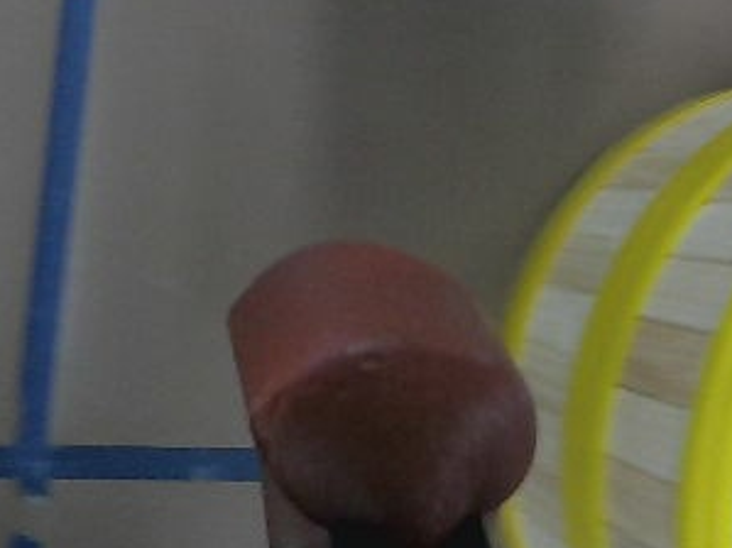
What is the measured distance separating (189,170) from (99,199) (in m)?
0.029

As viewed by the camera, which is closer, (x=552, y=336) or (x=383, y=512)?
(x=383, y=512)

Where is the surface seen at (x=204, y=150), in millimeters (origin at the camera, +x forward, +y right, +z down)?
(345, -50, -38)

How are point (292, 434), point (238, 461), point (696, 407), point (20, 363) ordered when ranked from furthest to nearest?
point (238, 461)
point (20, 363)
point (696, 407)
point (292, 434)

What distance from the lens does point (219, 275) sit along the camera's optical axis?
350 millimetres

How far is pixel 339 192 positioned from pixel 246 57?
5.1 cm

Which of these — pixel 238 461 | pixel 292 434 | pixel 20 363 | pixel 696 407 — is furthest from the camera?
pixel 238 461

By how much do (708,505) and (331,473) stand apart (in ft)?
0.530

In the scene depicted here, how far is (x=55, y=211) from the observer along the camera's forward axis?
1.095 feet

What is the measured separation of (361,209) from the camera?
361mm

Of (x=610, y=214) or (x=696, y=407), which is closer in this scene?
(x=696, y=407)

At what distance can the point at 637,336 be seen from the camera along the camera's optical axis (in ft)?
0.995

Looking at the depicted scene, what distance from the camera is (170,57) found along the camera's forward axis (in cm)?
33.9

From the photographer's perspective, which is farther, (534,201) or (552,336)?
(534,201)

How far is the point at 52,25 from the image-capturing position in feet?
1.078

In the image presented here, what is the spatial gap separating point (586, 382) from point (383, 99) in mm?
109

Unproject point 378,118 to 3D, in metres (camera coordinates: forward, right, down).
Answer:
(0.360, 0.004, -0.050)

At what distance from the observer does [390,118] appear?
0.361m

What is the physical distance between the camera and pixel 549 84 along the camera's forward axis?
1.233ft

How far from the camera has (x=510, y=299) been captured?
0.376m

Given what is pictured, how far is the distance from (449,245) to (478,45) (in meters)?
0.066

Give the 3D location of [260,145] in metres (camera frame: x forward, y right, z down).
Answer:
(0.350, -0.033, -0.040)

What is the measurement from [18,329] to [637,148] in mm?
203
